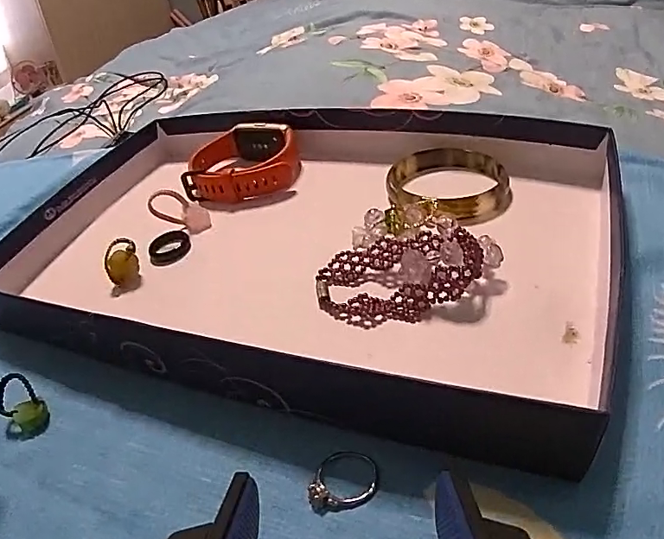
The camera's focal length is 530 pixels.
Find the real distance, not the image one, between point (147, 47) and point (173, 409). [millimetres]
About 1309 millimetres.
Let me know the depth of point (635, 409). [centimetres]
About 14.5 centimetres.
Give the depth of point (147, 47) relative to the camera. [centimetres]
About 124.3 centimetres.
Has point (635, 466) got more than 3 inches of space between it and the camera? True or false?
True.
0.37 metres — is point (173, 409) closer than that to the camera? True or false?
True.
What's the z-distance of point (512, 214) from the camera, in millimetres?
About 240 millimetres.
